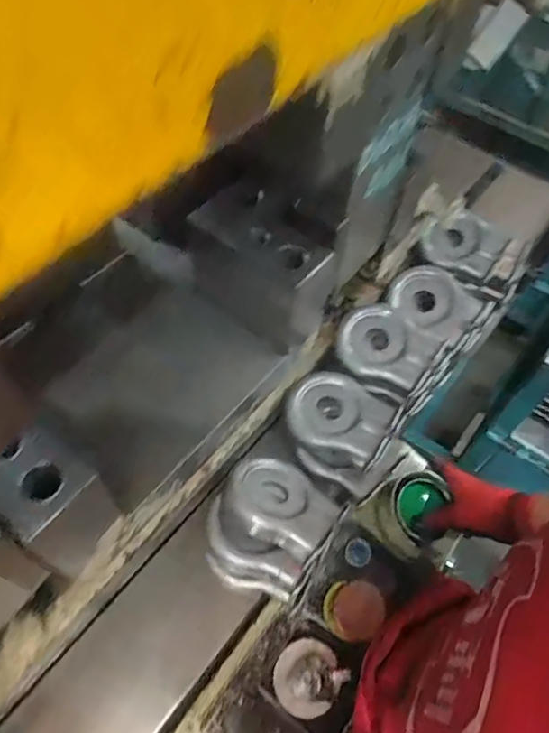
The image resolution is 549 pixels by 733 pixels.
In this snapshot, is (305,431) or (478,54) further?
(478,54)

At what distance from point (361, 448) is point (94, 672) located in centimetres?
33.4

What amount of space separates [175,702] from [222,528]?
0.16 metres

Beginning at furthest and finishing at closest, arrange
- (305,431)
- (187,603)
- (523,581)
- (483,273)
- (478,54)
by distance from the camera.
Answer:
(478,54)
(483,273)
(305,431)
(187,603)
(523,581)

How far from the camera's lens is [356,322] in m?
0.62

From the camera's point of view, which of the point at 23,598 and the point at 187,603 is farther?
the point at 187,603

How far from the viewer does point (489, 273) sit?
2.331ft

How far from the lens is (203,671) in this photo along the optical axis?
0.49 m

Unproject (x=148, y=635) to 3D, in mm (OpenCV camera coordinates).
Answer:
(-121, 259, 495)

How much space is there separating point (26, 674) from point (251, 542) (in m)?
0.23

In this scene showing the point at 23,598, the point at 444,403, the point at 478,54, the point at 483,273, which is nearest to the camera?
the point at 23,598

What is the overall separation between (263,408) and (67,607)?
0.28m

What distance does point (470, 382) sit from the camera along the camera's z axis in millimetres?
1790

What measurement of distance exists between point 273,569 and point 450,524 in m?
0.20

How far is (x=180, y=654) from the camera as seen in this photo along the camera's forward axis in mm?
494

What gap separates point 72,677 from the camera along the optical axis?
470 millimetres

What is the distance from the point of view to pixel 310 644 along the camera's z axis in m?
0.52

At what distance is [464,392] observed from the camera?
1.81 meters

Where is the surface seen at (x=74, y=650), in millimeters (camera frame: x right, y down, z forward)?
(-185, 263, 479)

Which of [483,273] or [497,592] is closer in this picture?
[497,592]

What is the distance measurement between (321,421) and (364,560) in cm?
15.8

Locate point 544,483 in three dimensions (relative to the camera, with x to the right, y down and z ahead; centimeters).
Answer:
(50.7, 22.0, 96.4)

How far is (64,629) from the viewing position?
0.48 m
